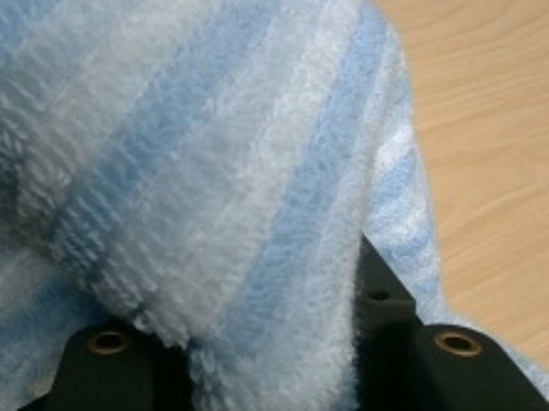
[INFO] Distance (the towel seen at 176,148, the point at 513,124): 0.38 metres
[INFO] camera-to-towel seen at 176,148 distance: 0.07 metres
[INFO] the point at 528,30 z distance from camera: 0.45 metres
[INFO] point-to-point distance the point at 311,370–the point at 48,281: 0.05 metres
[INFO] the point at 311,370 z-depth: 0.07 metres
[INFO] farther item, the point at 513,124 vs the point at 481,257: the point at 513,124
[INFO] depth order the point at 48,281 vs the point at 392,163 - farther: the point at 392,163
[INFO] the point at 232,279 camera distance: 0.07 metres
